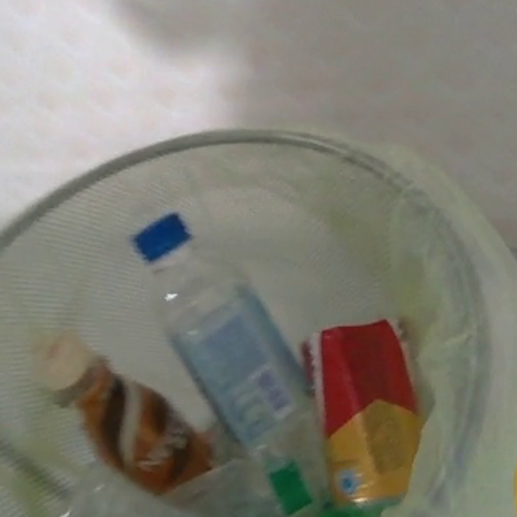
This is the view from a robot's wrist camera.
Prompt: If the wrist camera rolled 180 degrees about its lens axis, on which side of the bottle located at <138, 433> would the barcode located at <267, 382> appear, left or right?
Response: Left

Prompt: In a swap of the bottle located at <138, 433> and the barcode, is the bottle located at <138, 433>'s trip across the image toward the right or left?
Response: Right

